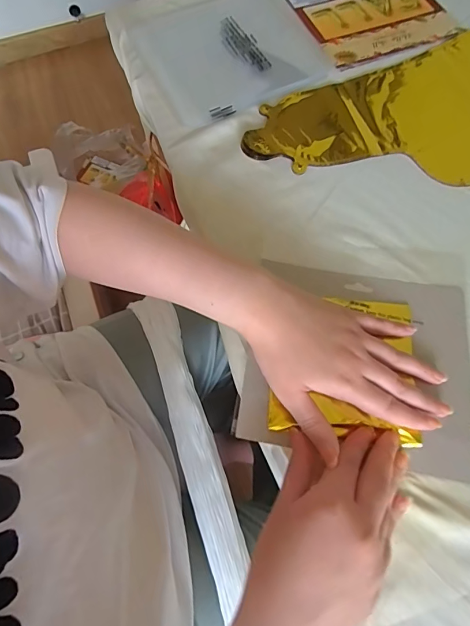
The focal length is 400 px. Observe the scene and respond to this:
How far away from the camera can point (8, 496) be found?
22.3 cm

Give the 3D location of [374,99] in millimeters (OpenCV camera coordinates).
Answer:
(171, -265, 471)

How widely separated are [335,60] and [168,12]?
0.802ft

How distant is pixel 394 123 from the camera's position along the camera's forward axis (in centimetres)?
46.8

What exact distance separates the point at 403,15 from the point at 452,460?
55.0cm

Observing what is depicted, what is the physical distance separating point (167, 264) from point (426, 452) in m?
0.26

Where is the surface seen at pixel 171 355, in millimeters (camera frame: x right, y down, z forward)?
(-91, 57, 570)

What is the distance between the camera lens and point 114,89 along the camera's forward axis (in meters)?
1.48

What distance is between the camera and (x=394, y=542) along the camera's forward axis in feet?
1.06

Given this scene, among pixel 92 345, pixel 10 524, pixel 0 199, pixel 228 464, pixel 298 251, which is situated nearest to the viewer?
pixel 10 524

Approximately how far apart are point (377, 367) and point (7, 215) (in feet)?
1.03

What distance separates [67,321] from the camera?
2.365 feet

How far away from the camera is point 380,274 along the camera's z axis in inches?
15.59

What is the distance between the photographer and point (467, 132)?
45.5 cm

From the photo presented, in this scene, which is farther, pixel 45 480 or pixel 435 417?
pixel 435 417

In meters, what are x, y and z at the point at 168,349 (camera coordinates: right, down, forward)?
(-0.096, 0.047, 0.571)

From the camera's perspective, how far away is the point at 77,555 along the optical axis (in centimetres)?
25.3

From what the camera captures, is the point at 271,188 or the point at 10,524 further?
the point at 271,188

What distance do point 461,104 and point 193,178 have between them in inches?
13.10

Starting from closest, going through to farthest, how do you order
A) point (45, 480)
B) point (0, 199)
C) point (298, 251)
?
point (45, 480)
point (0, 199)
point (298, 251)

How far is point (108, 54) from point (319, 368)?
5.508 ft

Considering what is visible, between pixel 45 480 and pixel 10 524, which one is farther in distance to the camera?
pixel 45 480

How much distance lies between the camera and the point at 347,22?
1.658ft
